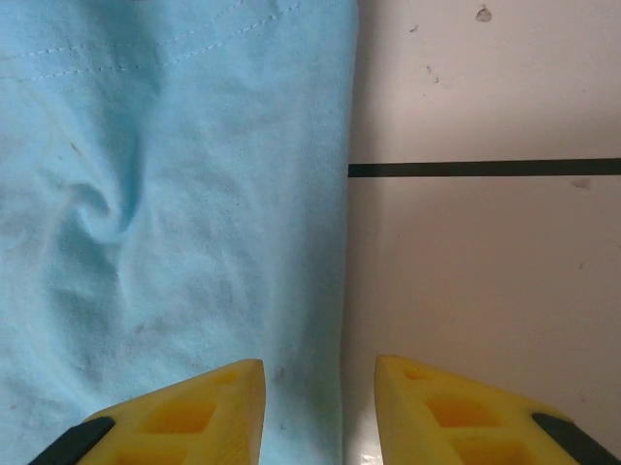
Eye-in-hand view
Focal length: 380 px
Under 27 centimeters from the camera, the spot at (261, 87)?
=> Yes.
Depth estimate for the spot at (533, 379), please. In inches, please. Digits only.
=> 3.6
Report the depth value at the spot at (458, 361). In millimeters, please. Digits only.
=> 99
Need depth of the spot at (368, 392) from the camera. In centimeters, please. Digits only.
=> 10.9
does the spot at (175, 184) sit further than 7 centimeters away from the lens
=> Yes.
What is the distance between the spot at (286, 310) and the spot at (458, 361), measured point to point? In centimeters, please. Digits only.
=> 4.9
